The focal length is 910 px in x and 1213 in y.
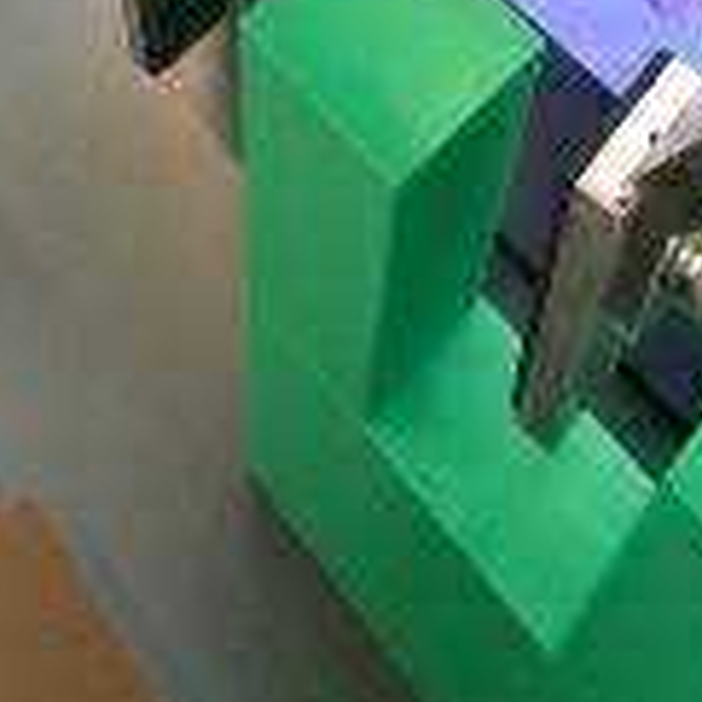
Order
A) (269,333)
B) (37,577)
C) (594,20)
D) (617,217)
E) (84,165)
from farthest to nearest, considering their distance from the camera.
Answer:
(84,165)
(594,20)
(269,333)
(617,217)
(37,577)

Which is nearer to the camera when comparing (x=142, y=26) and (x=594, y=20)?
(x=142, y=26)

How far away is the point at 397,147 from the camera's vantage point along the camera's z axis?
0.12 metres

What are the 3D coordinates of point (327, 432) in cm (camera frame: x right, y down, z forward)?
(-0.4, 1.1, 16.2)

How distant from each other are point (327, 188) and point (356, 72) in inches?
0.49

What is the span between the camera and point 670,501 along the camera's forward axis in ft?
0.33

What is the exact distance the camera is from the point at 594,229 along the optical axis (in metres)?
0.12

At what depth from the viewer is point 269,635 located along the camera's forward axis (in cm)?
19.1

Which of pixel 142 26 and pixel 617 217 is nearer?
pixel 617 217

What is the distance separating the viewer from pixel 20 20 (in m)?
0.26

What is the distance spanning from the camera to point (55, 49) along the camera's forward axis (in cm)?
25.4

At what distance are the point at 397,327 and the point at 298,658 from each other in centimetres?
7.4

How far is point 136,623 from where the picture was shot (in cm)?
18.9

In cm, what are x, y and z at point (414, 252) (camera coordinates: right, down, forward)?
(0.9, -1.0, 12.9)

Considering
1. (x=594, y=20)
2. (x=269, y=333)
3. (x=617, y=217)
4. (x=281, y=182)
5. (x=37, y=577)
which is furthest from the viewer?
(x=594, y=20)

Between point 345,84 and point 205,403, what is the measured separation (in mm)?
105

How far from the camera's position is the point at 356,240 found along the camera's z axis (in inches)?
4.95

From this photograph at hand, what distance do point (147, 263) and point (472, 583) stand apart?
0.12 m

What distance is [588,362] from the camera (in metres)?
0.14

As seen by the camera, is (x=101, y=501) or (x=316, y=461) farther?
(x=101, y=501)

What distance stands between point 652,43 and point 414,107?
97 mm

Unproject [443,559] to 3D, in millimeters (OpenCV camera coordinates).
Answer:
(15, 26, 151)

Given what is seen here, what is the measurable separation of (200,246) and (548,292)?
124 millimetres
